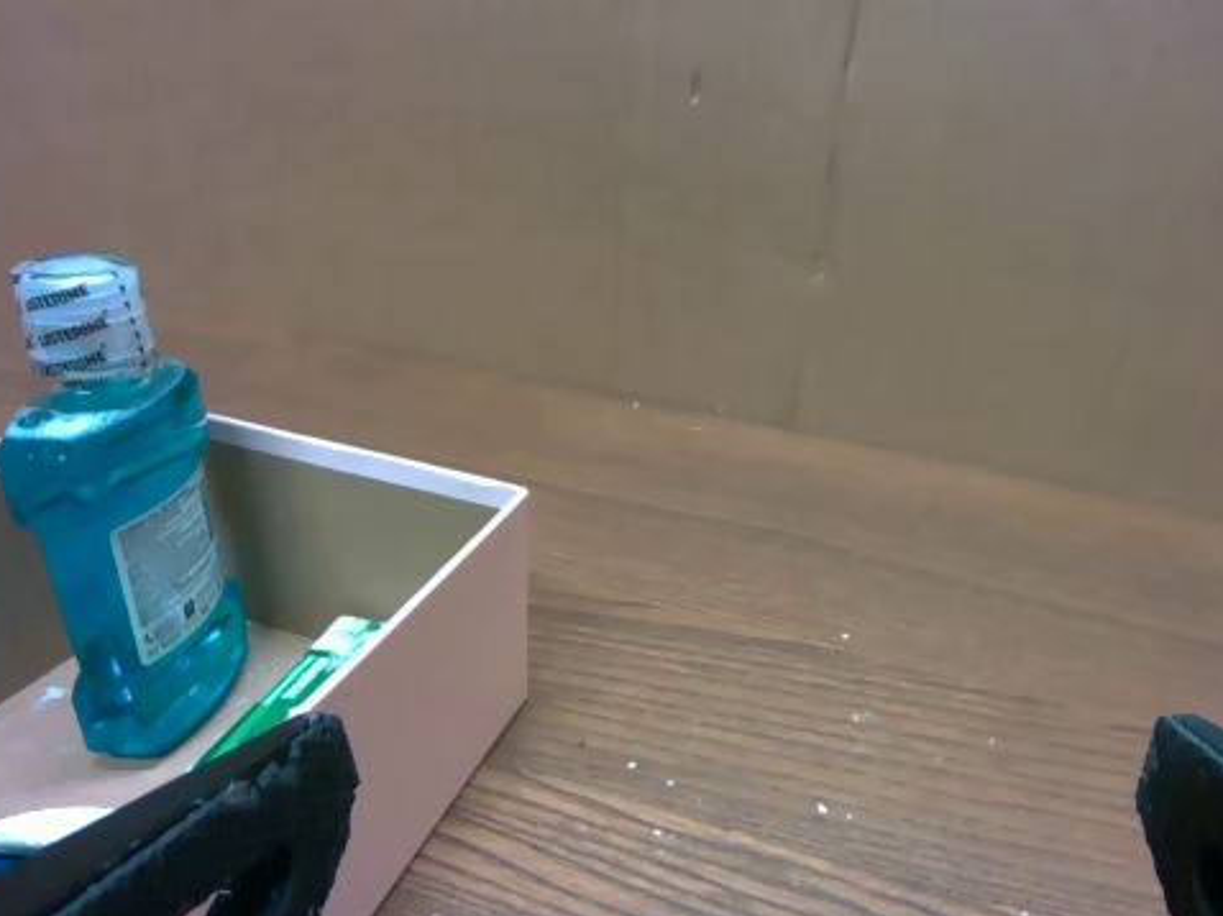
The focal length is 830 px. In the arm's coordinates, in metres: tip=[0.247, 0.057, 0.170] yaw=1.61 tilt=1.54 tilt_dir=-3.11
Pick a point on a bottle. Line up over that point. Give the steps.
Bottle: at (103, 449)
Where the gripper would land: below the image
Gap right in the image: about -0.191 m
Gap up in the image: about 0.159 m
Image right, in the arm's axes = (cos(yaw), sin(yaw)) = (cos(1.61), sin(1.61)) = (-0.039, 0.999)
Image up, in the arm's axes = (-sin(yaw), cos(yaw)) = (-0.999, -0.039)
Move = gap right * image right + gap up * image up = -0.191 * (-0.039, 0.999) + 0.159 * (-0.999, -0.039) = (-0.151, -0.197) m
Goal = tip + move = (0.247, 0.057) + (-0.151, -0.197) = (0.096, -0.140) m
Distance to move = sqrt((-0.151)^2 + (-0.197)^2) = 0.248 m
Lined up before moving (within 0.02 m)? 0.248 >= 0.02, so no
